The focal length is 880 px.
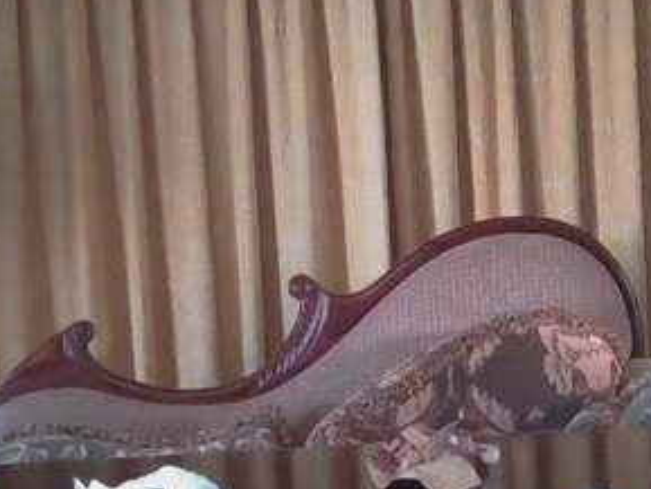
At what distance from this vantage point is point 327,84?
2.720 m

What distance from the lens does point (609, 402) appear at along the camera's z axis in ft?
5.690

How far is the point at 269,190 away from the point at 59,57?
757 millimetres

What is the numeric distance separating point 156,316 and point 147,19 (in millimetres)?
907

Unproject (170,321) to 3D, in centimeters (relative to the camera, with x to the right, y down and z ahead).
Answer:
(-48.2, 24.0, 273.4)

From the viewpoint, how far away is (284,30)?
8.879ft

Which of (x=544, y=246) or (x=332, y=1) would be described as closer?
(x=544, y=246)

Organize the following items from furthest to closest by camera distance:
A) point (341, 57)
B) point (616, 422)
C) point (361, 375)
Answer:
point (341, 57) → point (361, 375) → point (616, 422)

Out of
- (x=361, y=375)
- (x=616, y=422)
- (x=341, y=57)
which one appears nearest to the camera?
(x=616, y=422)

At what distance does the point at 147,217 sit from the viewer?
272.7 centimetres

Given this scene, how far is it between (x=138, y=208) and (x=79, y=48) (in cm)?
51.8

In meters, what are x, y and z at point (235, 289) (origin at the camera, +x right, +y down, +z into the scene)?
(-0.276, 0.140, 2.707)

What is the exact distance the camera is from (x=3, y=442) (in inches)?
76.18

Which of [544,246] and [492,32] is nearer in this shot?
[544,246]

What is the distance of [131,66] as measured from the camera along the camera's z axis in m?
2.725

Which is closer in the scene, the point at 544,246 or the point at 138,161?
the point at 544,246

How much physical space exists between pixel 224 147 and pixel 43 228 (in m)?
0.612

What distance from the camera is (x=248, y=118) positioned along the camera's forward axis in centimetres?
270.9

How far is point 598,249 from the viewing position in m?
2.126

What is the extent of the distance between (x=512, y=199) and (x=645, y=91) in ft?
1.706

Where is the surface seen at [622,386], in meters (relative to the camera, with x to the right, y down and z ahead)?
(0.630, 0.302, 1.846)

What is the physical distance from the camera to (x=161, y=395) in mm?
2157

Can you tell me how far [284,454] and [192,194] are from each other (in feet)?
6.144
